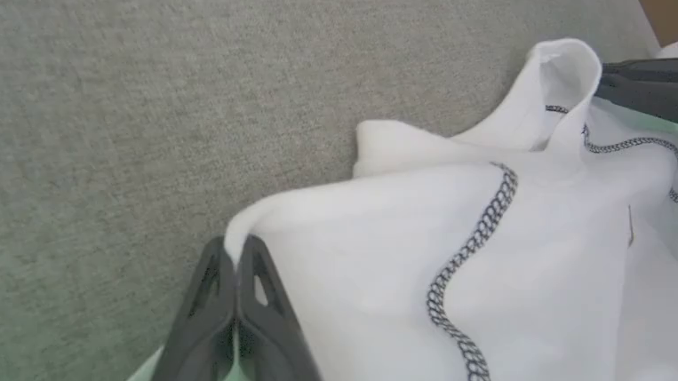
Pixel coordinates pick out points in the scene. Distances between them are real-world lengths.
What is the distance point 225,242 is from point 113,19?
0.069 meters

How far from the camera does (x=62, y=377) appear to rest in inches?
3.20

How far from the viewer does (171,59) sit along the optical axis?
0.117m

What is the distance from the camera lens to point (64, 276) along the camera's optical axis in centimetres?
8.6

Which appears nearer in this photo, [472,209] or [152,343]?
[152,343]

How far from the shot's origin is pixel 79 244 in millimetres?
90

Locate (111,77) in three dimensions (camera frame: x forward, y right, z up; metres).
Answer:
(0.105, -0.059, 0.030)

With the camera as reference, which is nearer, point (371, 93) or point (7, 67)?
point (7, 67)

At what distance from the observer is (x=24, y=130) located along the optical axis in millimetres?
89

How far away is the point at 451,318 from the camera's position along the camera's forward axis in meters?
0.143

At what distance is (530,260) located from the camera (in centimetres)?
17.9

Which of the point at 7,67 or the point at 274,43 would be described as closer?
the point at 7,67

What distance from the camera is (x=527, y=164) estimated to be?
0.195 m

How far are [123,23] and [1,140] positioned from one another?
4.7cm

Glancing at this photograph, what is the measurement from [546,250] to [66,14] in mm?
185

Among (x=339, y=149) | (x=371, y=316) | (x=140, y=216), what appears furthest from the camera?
(x=339, y=149)

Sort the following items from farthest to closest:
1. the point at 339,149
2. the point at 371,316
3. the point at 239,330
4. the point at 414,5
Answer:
the point at 414,5
the point at 339,149
the point at 371,316
the point at 239,330

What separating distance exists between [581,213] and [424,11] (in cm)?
11.1

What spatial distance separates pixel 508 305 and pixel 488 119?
8.4 cm

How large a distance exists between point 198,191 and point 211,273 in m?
0.028

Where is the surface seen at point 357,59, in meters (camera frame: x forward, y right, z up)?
(0.166, 0.006, 0.048)

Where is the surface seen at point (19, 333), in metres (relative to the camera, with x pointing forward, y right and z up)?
(0.078, -0.065, -0.030)

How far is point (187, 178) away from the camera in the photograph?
0.110 m
